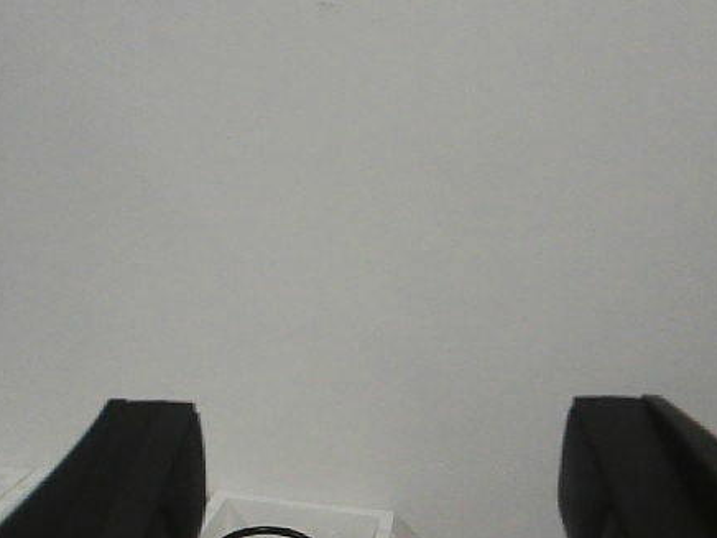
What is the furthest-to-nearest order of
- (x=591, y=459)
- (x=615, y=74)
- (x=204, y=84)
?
(x=204, y=84) → (x=615, y=74) → (x=591, y=459)

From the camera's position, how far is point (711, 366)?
65.4cm

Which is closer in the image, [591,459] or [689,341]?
[591,459]

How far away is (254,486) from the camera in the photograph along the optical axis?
71.7 centimetres

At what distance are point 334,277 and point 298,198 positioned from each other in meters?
0.072

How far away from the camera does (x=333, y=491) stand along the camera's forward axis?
708 mm

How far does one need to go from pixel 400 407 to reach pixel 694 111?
0.335 m

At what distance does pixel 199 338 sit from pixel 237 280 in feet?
0.198

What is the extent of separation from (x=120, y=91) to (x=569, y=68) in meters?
0.364

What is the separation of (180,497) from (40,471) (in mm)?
713

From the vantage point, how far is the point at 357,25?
0.643 m

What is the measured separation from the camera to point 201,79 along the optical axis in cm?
66.6

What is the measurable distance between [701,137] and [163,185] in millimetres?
434

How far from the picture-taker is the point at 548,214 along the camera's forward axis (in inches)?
25.61

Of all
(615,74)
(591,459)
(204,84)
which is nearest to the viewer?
(591,459)

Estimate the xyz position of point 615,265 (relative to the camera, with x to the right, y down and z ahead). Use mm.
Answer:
(207, -3, 651)

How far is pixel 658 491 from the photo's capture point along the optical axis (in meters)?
0.090

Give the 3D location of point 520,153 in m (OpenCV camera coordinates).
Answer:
(0.130, -0.092, 0.645)

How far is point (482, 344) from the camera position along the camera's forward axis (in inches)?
26.51

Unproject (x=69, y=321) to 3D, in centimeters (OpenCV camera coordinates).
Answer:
(-24.7, 4.5, 71.4)

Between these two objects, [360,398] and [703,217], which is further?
[360,398]

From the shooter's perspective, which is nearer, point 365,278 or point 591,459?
point 591,459

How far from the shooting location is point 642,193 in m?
0.639
